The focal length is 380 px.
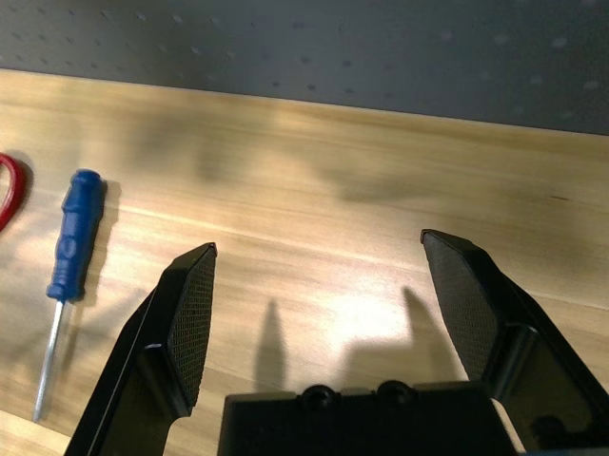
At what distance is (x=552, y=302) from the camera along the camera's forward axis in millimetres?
183

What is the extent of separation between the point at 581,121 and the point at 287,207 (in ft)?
0.535

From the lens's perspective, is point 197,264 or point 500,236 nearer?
point 197,264

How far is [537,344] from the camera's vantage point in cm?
7.8

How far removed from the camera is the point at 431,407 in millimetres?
63

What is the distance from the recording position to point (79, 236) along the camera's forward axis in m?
0.224

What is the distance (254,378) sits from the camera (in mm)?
195

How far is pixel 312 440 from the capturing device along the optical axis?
0.193 ft

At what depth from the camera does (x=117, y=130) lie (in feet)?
0.867

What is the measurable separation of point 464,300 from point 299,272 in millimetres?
117

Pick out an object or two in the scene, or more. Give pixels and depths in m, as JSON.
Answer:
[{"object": "screwdriver", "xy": [72, 243], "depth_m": 0.221}]

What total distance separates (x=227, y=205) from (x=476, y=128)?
0.502ft

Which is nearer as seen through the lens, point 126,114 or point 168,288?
point 168,288

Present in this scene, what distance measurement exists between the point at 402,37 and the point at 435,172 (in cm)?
7.4

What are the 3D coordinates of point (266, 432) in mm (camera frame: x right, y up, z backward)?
(-5, -33, -60)

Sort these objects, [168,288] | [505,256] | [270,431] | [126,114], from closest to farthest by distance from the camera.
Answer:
1. [270,431]
2. [168,288]
3. [505,256]
4. [126,114]

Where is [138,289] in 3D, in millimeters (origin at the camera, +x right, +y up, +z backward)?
(-96, -37, -222)

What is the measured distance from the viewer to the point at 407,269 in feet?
0.653
